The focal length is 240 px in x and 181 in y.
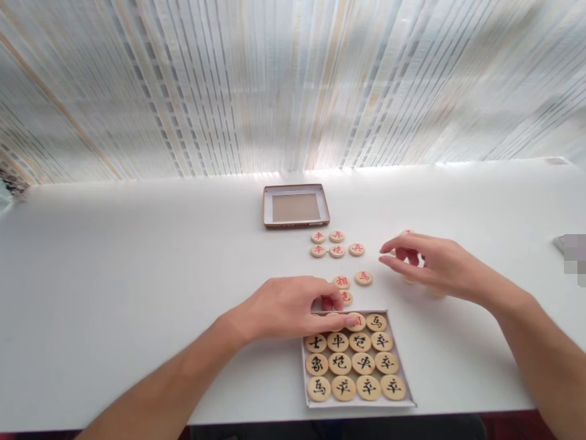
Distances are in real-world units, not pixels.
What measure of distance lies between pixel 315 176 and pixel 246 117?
22.5 centimetres

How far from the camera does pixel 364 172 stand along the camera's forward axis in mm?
560

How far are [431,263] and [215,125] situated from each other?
43.4cm

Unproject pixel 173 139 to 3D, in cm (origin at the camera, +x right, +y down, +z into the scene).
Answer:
(-22.7, -20.4, 45.0)

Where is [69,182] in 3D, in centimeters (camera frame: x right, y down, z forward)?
(-52.9, -11.8, 56.8)

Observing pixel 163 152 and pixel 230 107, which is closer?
pixel 230 107

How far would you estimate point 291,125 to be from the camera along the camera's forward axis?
1.392ft

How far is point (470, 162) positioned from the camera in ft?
1.83

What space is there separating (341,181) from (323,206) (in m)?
0.15

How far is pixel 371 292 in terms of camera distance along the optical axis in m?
0.36

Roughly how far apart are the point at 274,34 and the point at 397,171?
41.5 cm

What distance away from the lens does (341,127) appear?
442 millimetres

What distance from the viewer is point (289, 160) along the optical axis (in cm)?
52.3

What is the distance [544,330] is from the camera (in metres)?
0.25

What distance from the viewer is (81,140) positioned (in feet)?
1.48

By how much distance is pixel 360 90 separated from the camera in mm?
365

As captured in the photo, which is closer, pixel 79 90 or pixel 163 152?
pixel 79 90

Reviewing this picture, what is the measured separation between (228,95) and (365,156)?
316 millimetres

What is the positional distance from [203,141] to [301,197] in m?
0.24

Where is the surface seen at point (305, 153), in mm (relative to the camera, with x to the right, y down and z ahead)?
(26, -186, 501)
